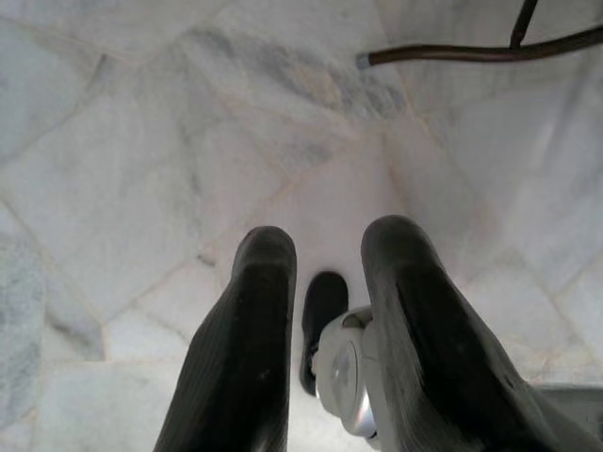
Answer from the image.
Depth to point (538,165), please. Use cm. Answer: 67.3 cm.
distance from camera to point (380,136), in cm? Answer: 66.0 cm.
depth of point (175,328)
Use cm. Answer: 62.8 cm.
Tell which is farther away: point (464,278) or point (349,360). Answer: Point (464,278).
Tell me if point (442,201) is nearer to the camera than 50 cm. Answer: No.
